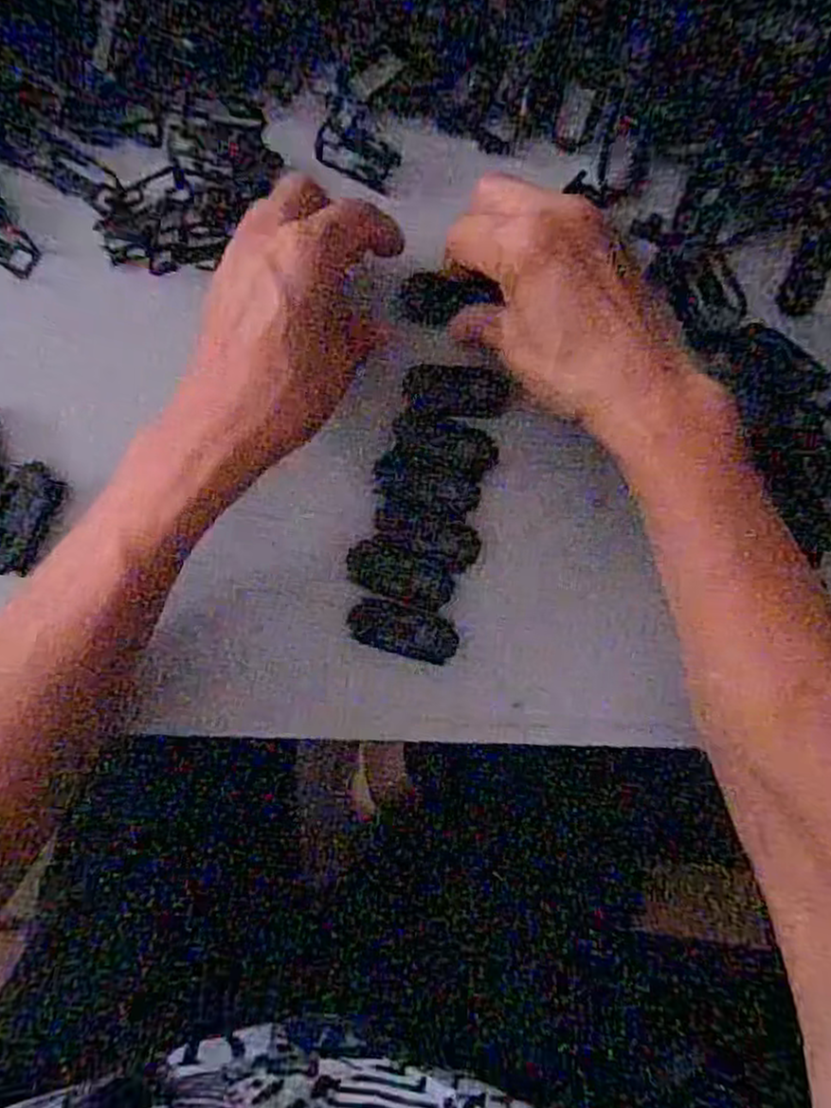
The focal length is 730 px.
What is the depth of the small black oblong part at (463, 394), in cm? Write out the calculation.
Endpoints: (401, 389), (512, 394)
Real size ≈ 5.1 cm
Size in the image = sqrt((512 - 401)^2 + (394 - 389)^2) = 111 px
Distance = focal length * real size / size in the image = 730 * 5.1 / 111 = 33.5 cm
